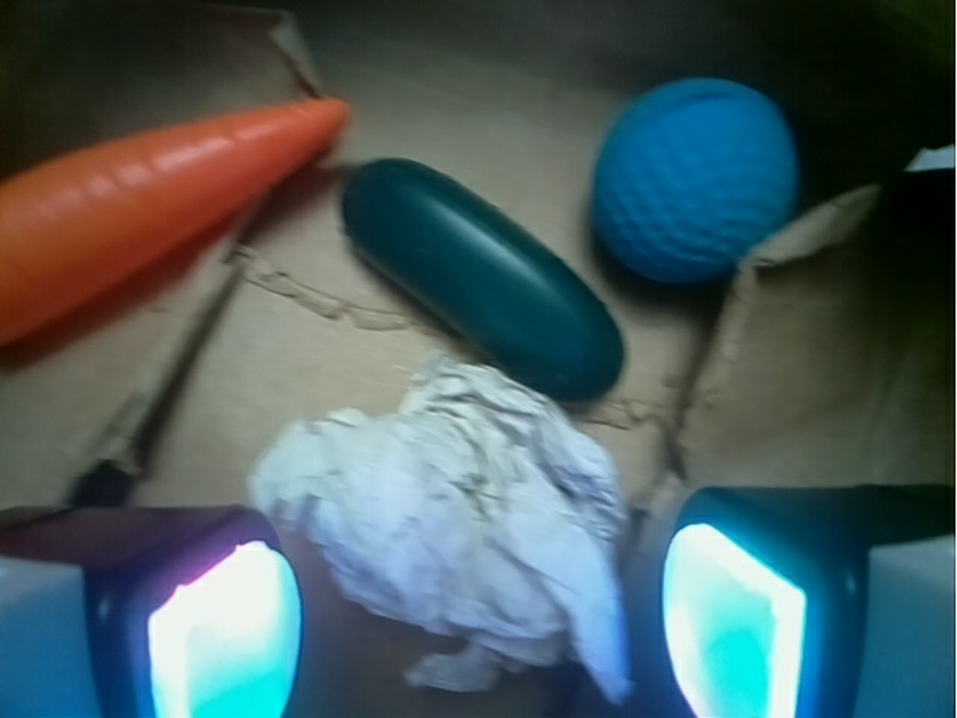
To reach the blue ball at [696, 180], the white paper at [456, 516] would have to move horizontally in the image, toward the right.
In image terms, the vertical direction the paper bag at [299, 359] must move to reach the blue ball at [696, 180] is up.
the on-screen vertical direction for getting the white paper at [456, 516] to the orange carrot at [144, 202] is up
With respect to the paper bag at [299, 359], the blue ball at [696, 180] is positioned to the right in the frame.
